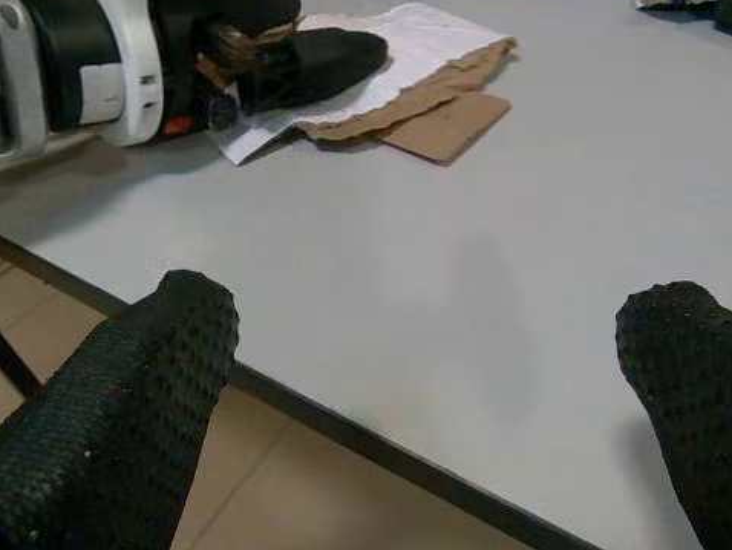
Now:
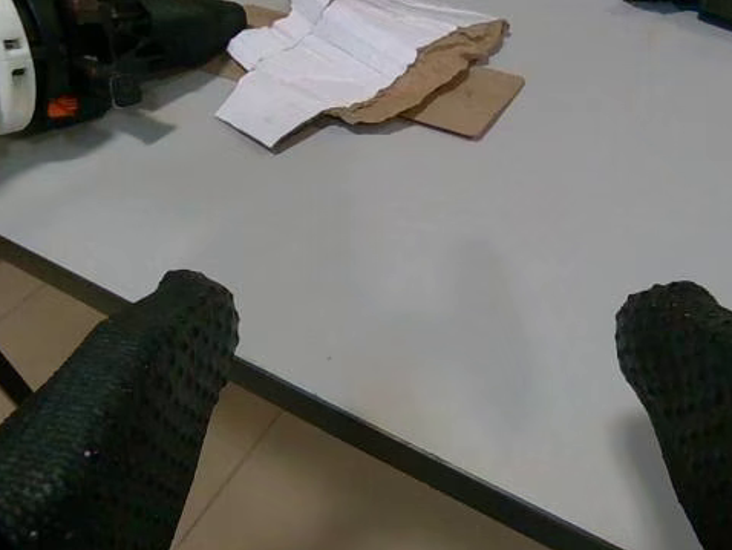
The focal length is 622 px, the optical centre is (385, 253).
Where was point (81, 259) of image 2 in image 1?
[99, 270]
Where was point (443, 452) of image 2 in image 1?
[455, 467]
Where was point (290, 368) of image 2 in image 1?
[303, 381]
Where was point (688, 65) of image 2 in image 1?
[703, 75]
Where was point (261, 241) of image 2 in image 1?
[275, 253]
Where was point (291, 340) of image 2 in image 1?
[305, 353]
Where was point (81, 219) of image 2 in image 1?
[99, 230]
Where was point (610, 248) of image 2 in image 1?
[624, 262]
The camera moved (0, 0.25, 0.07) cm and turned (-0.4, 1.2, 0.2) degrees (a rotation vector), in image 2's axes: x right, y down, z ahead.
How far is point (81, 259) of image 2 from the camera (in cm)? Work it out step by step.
Same point in image 1: (99, 270)
Lens distortion: small
Without the rotation = (99, 270) rotated by (0.4, -1.2, -0.2) degrees = (83, 267)
Disparity in y = 267 − 259 = 8 px, too small to triangulate
Estimated depth ≈ 19.9 cm
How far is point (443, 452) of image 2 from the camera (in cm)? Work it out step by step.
Same point in image 1: (455, 467)
Lens distortion: small
Without the rotation = (455, 467) rotated by (0.4, -1.2, -0.2) degrees = (442, 461)
Disparity in y = 461 − 452 = 9 px, too small to triangulate
Estimated depth ≈ 14.7 cm
